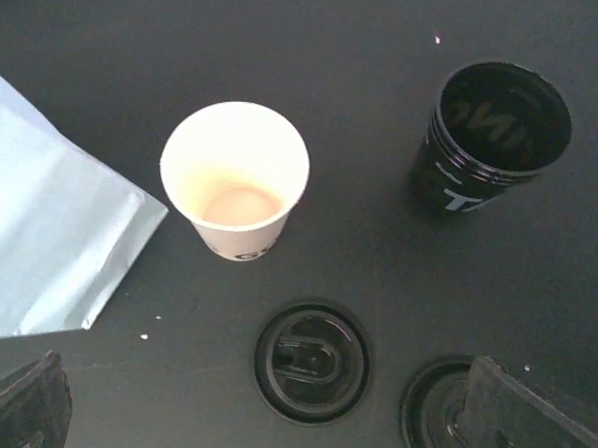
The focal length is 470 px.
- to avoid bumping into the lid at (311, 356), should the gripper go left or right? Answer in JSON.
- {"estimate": "left"}
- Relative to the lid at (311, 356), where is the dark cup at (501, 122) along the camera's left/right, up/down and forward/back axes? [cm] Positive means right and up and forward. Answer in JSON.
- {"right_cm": 14.7, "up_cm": 17.0, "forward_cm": 2.2}
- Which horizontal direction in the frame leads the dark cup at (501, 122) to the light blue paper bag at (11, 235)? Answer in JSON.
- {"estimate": "left"}
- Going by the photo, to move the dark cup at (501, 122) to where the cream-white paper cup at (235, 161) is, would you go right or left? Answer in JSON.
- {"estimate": "left"}
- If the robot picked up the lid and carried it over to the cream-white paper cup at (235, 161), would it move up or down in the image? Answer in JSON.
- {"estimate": "up"}
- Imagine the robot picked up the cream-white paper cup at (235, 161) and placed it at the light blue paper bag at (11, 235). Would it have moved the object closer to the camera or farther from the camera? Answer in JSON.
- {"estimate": "closer"}
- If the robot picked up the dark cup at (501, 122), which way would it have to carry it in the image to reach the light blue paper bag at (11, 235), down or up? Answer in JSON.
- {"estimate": "down"}
